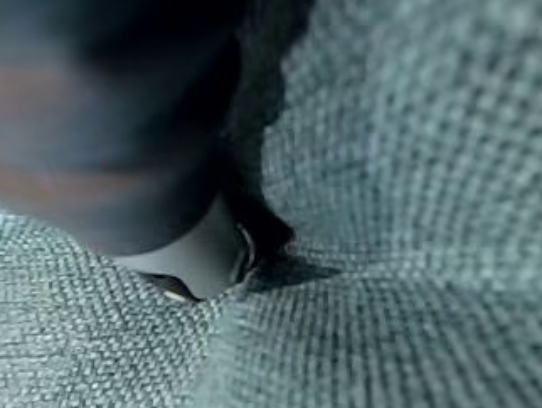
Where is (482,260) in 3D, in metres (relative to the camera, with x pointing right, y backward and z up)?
(0.028, -0.073, -0.008)

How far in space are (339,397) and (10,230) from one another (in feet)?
0.280

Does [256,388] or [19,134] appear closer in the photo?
[19,134]

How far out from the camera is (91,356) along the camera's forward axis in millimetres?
103

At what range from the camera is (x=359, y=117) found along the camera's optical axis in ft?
0.252

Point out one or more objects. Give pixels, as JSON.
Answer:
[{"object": "cloth", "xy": [480, 284]}]

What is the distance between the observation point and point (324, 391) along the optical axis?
0.077 meters

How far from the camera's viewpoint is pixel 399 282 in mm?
84

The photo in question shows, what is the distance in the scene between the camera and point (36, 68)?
5.3 cm

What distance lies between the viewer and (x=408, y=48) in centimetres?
6.8

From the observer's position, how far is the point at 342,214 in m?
0.088

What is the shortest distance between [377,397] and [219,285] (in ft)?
0.124

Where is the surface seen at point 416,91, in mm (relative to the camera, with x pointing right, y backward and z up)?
(18, -69, 14)

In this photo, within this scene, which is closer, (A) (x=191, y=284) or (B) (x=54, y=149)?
(B) (x=54, y=149)

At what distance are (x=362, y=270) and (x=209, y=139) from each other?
0.034 m

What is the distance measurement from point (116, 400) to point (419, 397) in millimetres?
58

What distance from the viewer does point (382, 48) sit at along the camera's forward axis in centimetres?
7.0
